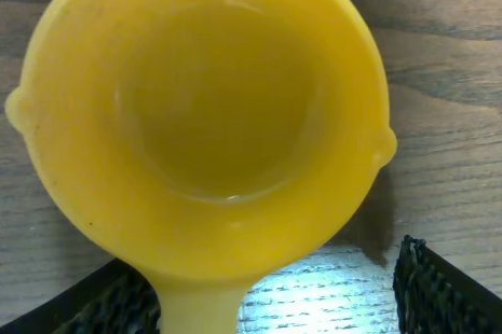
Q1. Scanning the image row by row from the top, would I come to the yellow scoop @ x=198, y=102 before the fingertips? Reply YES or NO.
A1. YES

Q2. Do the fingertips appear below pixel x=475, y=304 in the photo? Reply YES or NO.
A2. NO

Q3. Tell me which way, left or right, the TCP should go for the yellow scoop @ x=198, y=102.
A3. left

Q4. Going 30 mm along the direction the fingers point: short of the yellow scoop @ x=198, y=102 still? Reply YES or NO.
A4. NO

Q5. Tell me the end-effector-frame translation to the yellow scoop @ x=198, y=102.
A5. left by 21 mm; up by 42 mm; forward by 13 mm

